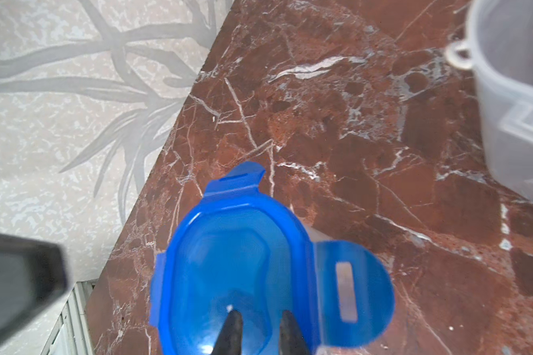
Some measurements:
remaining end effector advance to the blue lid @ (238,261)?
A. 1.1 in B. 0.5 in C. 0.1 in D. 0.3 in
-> A. 1.1 in
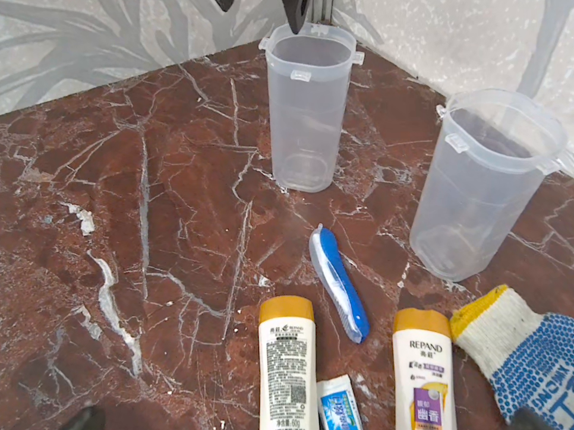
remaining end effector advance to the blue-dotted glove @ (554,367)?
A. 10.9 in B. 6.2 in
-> B. 6.2 in
